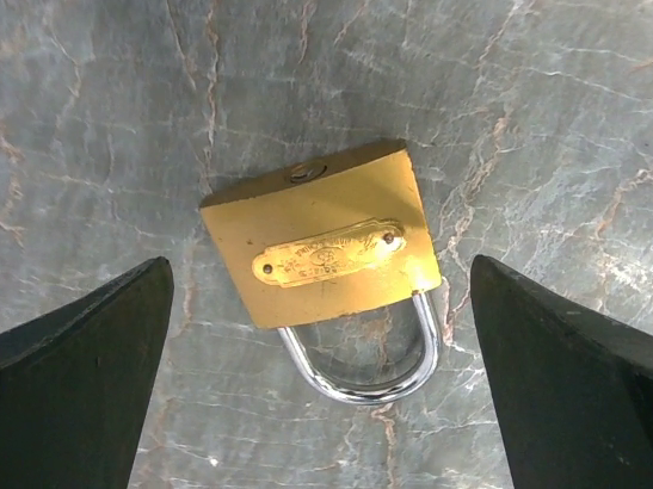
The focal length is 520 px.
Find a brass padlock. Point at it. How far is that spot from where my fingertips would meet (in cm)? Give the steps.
Where the fingertips would meet: pixel (318, 269), depth ≈ 14.9 cm
Brass padlock: pixel (319, 231), depth ≈ 15.7 cm
Ahead = object depth − fingertip depth = 15.7 − 14.9 = 0.8 cm
Right of the fingertips ≈ 0.0 cm
Down from the fingertips ≈ -1.0 cm
Straight-line distance = √(ahead² + right² + down²) = √(0.8² + 0.0² + (-1.0)²) = 1.3 cm
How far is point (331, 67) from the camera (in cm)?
15.2
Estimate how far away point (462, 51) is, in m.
0.149
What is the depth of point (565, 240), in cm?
17.5
